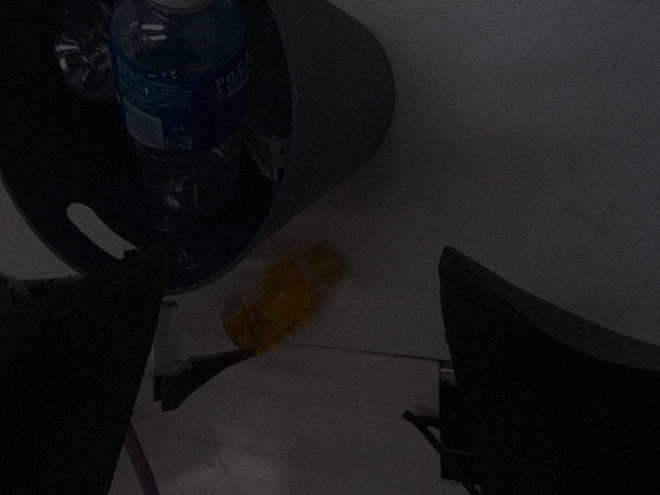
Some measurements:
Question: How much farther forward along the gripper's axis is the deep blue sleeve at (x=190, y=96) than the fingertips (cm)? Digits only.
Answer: 8.8

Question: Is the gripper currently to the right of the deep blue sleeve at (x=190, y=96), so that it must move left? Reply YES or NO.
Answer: YES

